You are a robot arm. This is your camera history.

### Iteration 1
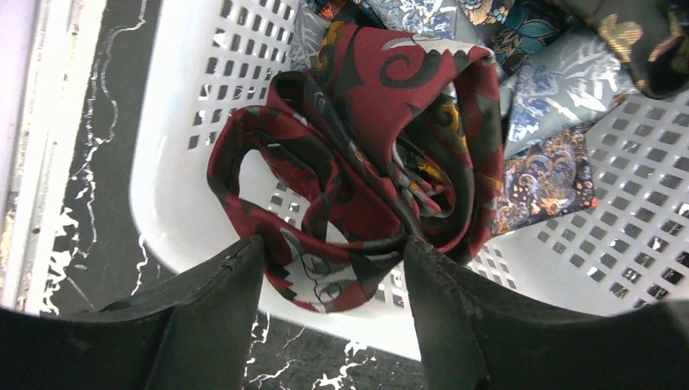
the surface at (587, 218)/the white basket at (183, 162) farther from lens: surface at (587, 218)
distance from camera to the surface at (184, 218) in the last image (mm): 142

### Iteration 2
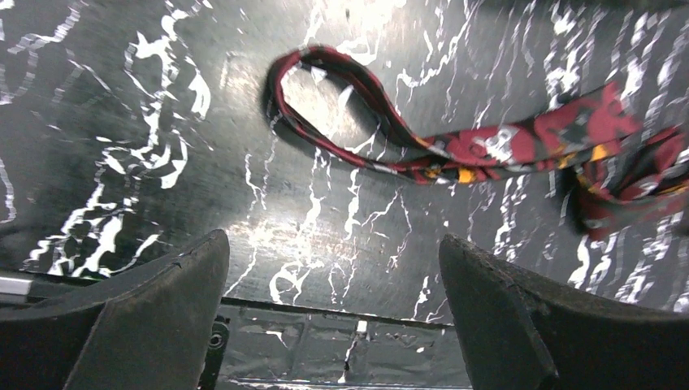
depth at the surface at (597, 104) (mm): 330
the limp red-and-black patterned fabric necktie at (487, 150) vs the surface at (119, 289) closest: surface at (119, 289)
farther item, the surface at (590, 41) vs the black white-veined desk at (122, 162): surface at (590, 41)
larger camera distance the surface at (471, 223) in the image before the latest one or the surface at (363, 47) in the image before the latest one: surface at (471, 223) in the image before the latest one

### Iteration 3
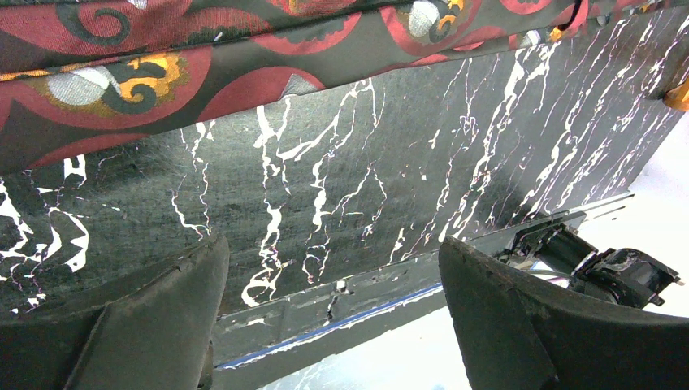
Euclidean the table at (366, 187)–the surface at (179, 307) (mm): 173
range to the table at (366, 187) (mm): 257
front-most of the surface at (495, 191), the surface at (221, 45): surface at (221, 45)
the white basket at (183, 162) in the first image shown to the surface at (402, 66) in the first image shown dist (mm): 93

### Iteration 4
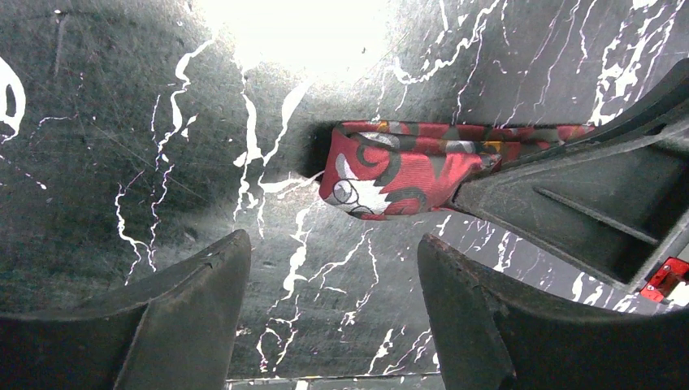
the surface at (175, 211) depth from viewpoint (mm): 160
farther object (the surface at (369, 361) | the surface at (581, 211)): surface at (369, 361)
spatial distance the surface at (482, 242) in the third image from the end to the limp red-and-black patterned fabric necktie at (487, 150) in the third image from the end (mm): 96
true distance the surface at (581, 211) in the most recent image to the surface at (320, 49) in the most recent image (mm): 139
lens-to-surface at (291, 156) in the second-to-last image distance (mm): 206
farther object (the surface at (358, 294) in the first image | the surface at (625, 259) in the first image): surface at (625, 259) in the first image
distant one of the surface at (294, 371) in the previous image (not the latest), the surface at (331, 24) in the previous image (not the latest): surface at (294, 371) in the previous image (not the latest)
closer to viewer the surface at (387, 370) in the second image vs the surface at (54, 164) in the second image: surface at (54, 164) in the second image
